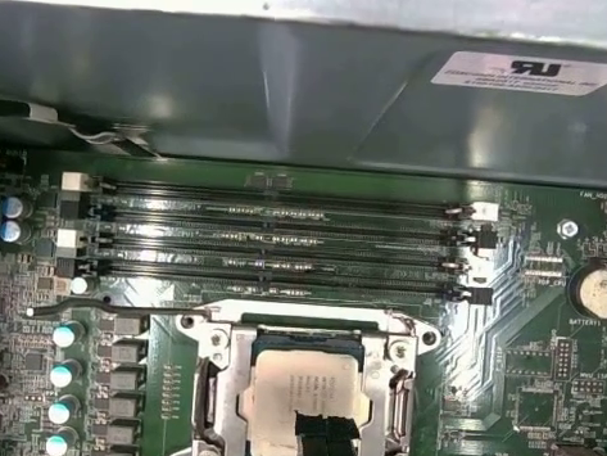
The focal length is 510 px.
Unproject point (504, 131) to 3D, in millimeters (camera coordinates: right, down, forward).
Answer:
(52, -25, 132)

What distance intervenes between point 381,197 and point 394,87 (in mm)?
97

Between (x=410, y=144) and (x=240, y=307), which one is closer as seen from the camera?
(x=410, y=144)

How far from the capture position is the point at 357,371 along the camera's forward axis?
0.191 metres

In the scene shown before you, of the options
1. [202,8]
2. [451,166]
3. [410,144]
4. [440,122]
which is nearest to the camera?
[202,8]

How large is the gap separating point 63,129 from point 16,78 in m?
0.045

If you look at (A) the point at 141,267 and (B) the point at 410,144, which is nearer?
(B) the point at 410,144

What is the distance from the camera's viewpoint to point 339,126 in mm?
138

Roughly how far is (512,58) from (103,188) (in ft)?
0.495

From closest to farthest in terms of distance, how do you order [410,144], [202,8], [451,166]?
1. [202,8]
2. [410,144]
3. [451,166]

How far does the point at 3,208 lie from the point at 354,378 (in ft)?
0.479

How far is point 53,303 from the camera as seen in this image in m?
0.195

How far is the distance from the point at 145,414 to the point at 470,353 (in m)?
0.130

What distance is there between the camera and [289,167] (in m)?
0.198

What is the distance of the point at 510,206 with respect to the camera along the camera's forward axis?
203 millimetres

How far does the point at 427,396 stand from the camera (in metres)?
0.200

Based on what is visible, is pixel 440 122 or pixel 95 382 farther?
pixel 95 382

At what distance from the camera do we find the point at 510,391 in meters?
0.201

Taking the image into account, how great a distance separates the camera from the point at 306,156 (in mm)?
180

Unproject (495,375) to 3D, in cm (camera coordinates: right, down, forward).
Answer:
(7.6, 5.9, 20.1)

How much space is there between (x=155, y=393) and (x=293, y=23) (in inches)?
6.96

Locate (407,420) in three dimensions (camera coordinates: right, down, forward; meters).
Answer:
(0.040, 0.074, 0.194)

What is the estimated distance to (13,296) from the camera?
0.637ft
